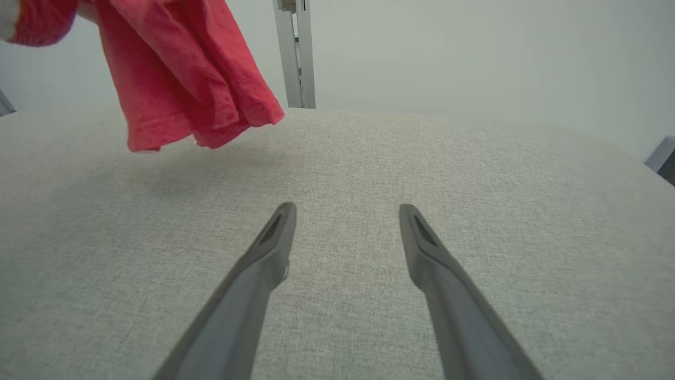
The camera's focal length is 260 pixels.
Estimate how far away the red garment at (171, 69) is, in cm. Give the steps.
Actual span ≈ 9.9 cm
Edges: (115, 84), (248, 50)
Span in the image = √((248 - 115)² + (84 - 50)²) = 137 px
Depth = focal length × actual span / span in the image = 260 × 9.9 / 137 = 18.8 cm
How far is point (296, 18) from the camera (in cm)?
57.6
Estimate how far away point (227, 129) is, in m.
0.212
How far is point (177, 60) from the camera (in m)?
0.171
